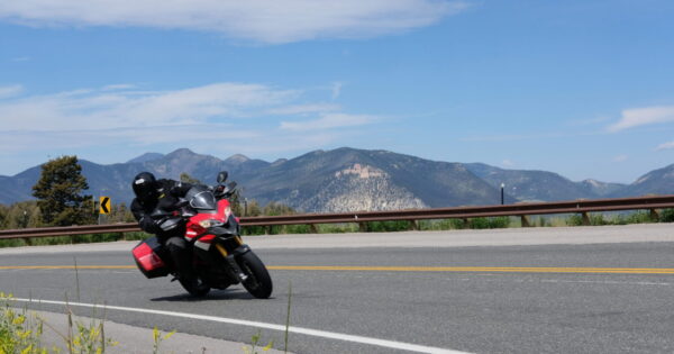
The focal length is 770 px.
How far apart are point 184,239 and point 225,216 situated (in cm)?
74

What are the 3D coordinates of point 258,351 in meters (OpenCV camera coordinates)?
(-0.66, 1.46, 6.50)

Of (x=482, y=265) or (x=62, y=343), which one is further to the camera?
(x=482, y=265)

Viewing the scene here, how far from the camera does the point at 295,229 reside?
2673cm

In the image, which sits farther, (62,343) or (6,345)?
(62,343)

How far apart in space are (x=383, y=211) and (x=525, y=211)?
4472mm

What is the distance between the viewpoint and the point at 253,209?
67250 mm

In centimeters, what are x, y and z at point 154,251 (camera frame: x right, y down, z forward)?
(-235, 95, 995)

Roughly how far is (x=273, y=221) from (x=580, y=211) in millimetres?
10108

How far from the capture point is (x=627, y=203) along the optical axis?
20906mm

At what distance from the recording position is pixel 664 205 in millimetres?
20203

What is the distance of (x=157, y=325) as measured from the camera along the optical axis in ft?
27.2

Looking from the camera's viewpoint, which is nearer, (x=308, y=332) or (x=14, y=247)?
(x=308, y=332)

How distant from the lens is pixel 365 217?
2481 centimetres

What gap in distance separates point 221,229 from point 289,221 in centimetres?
1691

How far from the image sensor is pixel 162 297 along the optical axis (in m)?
11.0

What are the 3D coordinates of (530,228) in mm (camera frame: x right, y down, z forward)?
(5423, 1446, 21656)

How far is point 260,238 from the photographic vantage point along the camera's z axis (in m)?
25.0

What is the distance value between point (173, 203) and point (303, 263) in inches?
226

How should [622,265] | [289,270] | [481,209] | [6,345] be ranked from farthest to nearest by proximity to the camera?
1. [481,209]
2. [289,270]
3. [622,265]
4. [6,345]

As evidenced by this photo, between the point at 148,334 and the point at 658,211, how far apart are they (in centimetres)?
1715

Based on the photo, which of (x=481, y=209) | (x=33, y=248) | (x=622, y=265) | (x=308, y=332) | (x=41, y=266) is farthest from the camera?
(x=33, y=248)

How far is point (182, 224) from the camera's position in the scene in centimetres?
948
